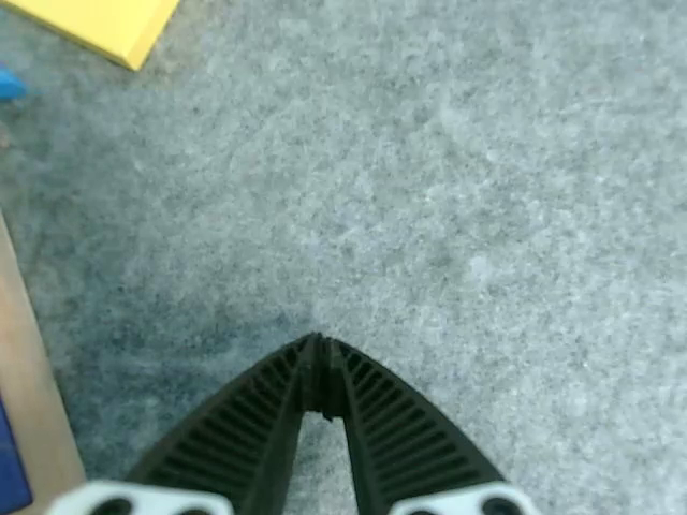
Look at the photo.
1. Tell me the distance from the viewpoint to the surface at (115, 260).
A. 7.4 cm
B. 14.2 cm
B
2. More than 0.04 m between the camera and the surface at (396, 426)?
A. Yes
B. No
A
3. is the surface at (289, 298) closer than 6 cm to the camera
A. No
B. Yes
A
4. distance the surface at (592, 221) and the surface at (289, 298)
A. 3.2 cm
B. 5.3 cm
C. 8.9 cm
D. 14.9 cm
C
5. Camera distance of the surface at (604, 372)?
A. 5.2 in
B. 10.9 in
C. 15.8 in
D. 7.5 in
A
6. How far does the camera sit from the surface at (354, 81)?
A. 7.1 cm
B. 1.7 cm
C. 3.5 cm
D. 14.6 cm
D
